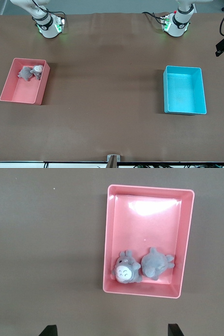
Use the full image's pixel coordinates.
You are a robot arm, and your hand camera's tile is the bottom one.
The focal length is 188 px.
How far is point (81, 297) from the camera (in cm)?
70.7
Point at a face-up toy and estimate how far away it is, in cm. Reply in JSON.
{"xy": [126, 271], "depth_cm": 59.6}
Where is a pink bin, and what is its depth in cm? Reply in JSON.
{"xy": [109, 239], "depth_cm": 60.6}
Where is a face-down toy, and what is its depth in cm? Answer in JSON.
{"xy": [156, 263], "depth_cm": 59.4}
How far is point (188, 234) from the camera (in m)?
0.545
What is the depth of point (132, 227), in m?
0.638
